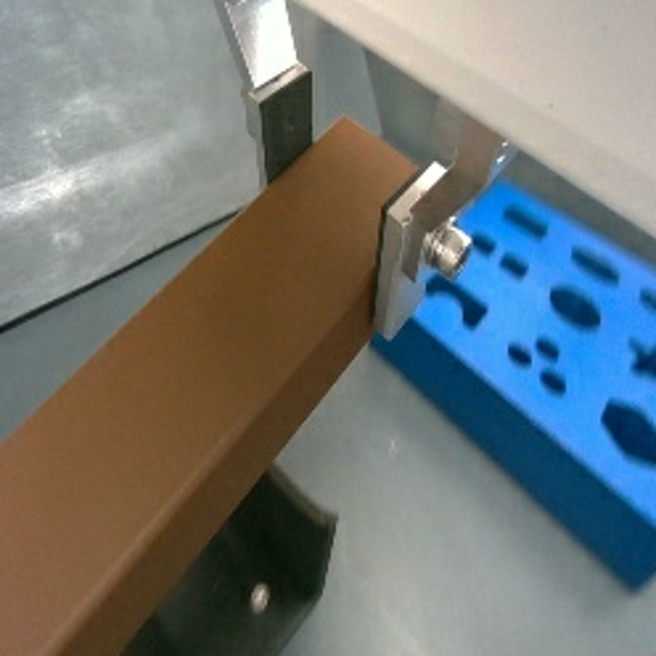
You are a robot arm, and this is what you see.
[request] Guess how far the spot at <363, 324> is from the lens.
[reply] 136 millimetres.
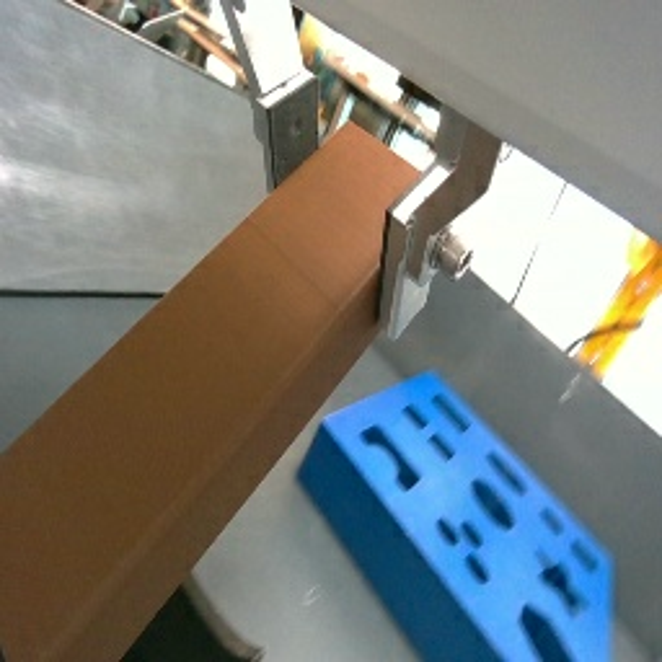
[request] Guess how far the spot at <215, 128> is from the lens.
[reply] 488 millimetres.
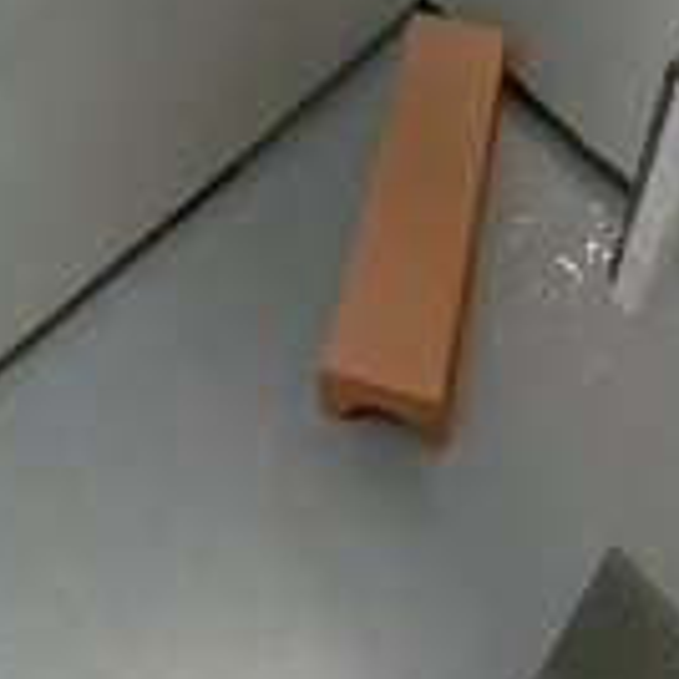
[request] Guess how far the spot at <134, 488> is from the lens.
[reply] 309 millimetres.
